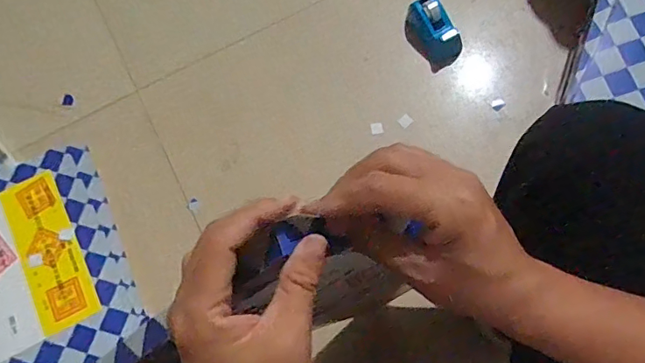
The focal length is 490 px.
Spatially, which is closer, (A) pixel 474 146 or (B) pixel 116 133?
(A) pixel 474 146

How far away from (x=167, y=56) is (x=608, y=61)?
76.2 cm

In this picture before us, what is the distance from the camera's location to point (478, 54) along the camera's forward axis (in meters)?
0.86

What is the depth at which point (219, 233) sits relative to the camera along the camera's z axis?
250mm

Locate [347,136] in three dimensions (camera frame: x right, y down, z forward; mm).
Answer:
(46, -81, 873)

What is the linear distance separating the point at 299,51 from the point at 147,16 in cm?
30.2

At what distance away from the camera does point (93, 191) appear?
2.856 ft

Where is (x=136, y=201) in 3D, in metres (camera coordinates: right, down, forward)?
(-0.312, 0.035, 0.862)

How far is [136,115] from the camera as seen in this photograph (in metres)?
0.92

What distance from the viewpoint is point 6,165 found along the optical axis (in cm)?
90.9

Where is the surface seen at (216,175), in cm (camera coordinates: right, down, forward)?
(-18.1, -1.0, 87.2)

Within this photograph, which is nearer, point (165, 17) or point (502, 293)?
point (502, 293)

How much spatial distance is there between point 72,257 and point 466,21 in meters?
0.79

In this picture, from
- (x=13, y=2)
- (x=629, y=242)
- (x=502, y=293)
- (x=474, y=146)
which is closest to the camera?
(x=502, y=293)

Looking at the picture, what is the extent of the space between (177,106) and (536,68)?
2.151 ft

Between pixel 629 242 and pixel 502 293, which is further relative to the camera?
pixel 629 242

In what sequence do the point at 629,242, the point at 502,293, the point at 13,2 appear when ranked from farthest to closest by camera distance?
1. the point at 13,2
2. the point at 629,242
3. the point at 502,293

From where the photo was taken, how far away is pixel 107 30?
38.96 inches

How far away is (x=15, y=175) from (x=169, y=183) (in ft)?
0.86

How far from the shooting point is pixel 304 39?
956mm

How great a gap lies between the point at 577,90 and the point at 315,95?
18.06 inches

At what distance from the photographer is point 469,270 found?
258 millimetres

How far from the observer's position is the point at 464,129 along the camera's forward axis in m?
0.83
